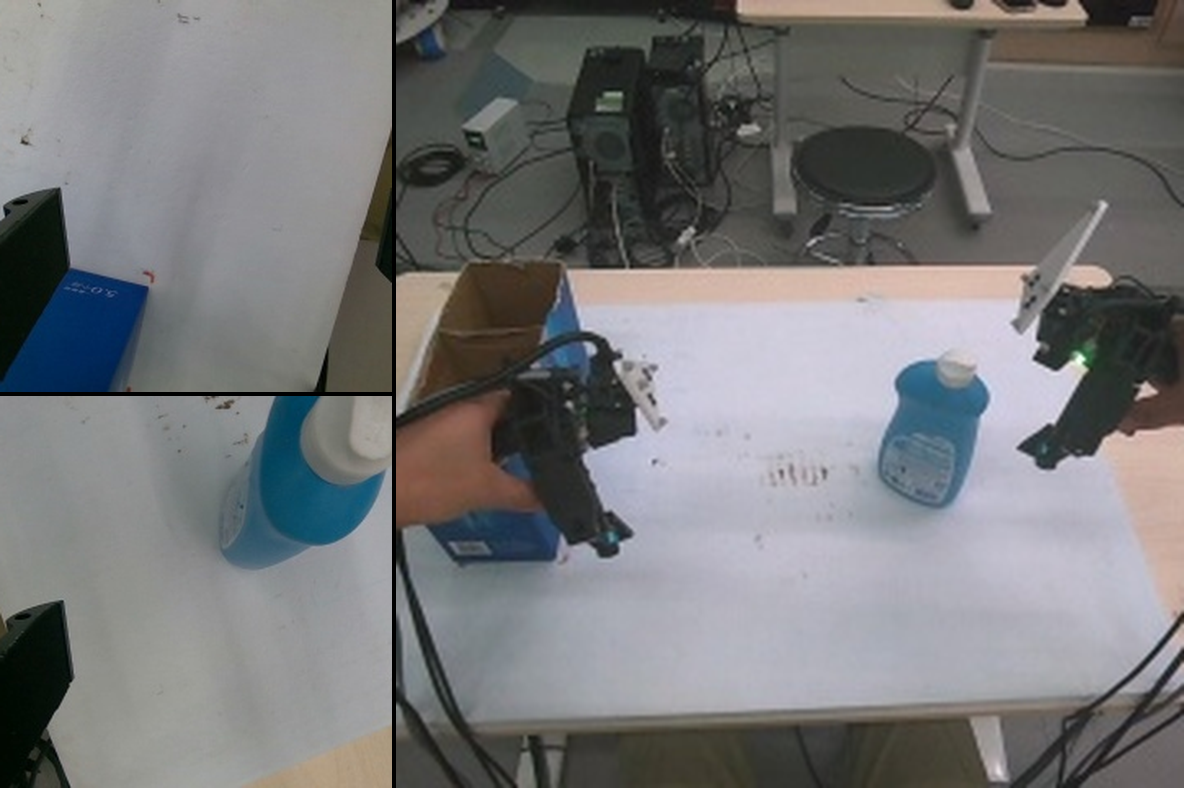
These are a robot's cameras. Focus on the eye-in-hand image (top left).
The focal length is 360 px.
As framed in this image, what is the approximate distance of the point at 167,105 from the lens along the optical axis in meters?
0.255

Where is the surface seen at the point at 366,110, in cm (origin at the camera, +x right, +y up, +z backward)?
(12.1, 6.1, -25.3)

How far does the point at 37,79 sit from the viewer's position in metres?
0.254

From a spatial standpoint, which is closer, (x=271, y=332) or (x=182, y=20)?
(x=182, y=20)

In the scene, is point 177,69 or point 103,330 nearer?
point 103,330

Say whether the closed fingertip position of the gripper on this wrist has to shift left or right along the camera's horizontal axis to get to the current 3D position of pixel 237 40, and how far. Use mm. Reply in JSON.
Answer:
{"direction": "right", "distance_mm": 21}

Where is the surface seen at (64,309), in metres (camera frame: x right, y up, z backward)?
(-0.081, -0.070, -0.216)

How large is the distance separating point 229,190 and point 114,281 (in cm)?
10.9

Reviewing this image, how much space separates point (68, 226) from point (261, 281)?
0.152 meters

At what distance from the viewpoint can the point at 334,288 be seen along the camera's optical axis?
266 millimetres

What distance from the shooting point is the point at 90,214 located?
26.4cm

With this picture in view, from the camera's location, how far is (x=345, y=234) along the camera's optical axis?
0.262 meters

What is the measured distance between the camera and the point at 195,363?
10.81 inches

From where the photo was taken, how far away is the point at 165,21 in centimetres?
24.9

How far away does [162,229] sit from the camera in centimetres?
26.4

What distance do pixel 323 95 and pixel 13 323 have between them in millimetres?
241

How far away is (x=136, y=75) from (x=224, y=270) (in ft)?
0.512

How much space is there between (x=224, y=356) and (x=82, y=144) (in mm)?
194

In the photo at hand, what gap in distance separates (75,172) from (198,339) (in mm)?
157

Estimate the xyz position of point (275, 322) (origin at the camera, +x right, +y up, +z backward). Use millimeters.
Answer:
(60, -96, -270)

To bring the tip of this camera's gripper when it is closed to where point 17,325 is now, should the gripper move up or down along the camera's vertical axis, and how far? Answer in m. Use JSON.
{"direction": "down", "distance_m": 0.021}

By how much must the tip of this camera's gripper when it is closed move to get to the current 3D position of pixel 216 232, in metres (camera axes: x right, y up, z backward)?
(0.007, -0.020, -0.150)

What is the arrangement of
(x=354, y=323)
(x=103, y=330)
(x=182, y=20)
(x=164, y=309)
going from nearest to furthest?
(x=103, y=330) → (x=182, y=20) → (x=164, y=309) → (x=354, y=323)

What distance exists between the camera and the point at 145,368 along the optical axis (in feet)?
0.904

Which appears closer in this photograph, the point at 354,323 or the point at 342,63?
the point at 342,63

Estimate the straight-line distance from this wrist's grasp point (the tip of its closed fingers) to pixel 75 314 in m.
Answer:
0.144

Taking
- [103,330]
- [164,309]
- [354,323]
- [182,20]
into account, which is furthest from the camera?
[354,323]
